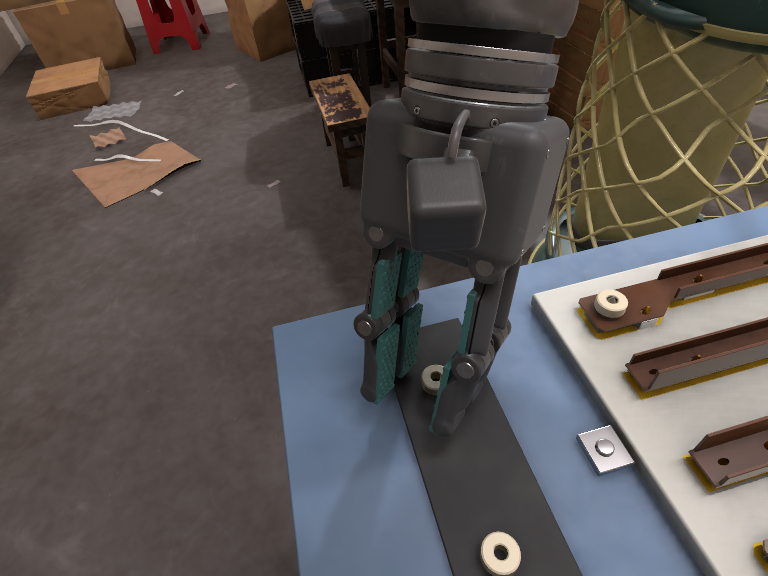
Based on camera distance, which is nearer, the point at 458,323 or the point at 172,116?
the point at 458,323

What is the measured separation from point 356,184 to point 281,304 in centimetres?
66.3

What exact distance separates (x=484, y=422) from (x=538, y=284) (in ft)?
0.42

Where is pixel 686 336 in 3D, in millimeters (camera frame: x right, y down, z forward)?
(196, 31, 303)

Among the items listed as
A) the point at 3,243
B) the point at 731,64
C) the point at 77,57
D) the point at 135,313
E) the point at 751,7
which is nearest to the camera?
the point at 751,7

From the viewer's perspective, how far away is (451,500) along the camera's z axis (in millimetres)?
254

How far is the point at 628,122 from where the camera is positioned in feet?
3.15

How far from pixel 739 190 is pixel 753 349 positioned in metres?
1.79

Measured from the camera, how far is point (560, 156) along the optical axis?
0.682ft

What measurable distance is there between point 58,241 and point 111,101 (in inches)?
50.04

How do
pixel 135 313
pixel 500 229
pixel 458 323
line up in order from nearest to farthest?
1. pixel 500 229
2. pixel 458 323
3. pixel 135 313

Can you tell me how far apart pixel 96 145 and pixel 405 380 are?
2544 mm

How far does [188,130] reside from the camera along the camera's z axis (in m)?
2.33

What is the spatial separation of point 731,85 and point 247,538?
4.375 feet

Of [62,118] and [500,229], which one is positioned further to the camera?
[62,118]

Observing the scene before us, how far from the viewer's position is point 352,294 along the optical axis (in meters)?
1.47

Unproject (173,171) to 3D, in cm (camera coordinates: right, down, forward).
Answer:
(-91.9, -50.9, 204.7)

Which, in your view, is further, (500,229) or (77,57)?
(77,57)

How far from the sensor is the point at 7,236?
1836mm

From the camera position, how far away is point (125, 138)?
2307 millimetres

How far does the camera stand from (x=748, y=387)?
0.28 meters

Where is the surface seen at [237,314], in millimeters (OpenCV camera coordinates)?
(-454, 82, 1452)

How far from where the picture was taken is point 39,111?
253.2 centimetres
